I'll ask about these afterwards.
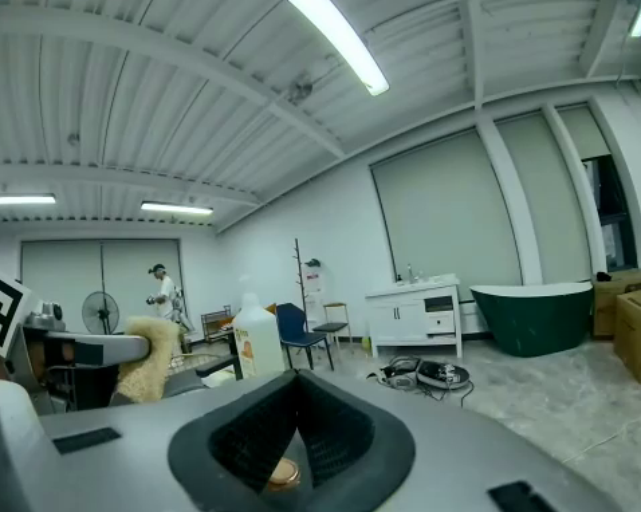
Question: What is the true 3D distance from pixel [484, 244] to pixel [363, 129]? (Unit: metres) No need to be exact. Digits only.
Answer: 2.1

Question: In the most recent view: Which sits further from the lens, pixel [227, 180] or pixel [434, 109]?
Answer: pixel [227, 180]

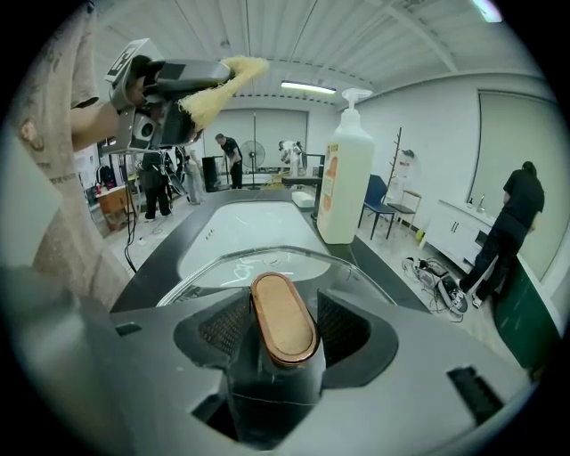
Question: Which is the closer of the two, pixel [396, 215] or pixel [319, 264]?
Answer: pixel [319, 264]

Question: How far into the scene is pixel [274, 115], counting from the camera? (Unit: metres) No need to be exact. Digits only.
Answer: 3.7

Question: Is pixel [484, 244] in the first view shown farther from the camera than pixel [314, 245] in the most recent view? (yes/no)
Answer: yes

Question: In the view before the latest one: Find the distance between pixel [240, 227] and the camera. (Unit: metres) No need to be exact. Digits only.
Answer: 4.5

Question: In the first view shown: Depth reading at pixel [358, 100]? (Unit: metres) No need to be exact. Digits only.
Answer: 2.0

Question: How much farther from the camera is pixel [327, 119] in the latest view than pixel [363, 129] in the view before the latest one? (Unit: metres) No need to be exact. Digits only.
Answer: 1.2

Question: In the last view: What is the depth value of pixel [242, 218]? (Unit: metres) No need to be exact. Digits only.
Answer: 0.4

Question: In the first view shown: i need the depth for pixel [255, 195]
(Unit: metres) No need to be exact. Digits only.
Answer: 3.8

